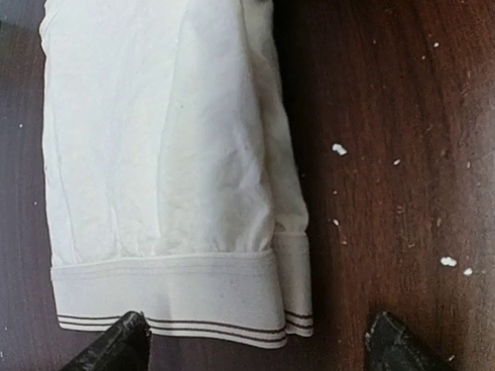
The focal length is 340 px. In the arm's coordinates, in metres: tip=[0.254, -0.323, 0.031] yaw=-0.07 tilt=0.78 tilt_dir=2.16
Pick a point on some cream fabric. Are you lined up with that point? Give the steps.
Cream fabric: pixel (178, 216)
Going straight down, the gripper lands at: (275, 325)
Gap right in the picture ≈ -0.036 m
Gap up in the picture ≈ 0.036 m
Picture right, in the arm's axes = (cos(yaw), sin(yaw)) = (cos(-0.07), sin(-0.07)) = (0.998, -0.070)
Picture up, in the arm's axes = (-sin(yaw), cos(yaw)) = (0.070, 0.998)
Move = gap right × picture right + gap up × picture up = -0.036 × (0.998, -0.070) + 0.036 × (0.070, 0.998) = (-0.033, 0.038) m
Goal = tip + move = (0.254, -0.323) + (-0.033, 0.038) = (0.221, -0.285) m
Distance to move = √((-0.033)² + 0.038²) = 0.050 m
Lined up (within 0.02 m)? 0.050 ≥ 0.02, so no
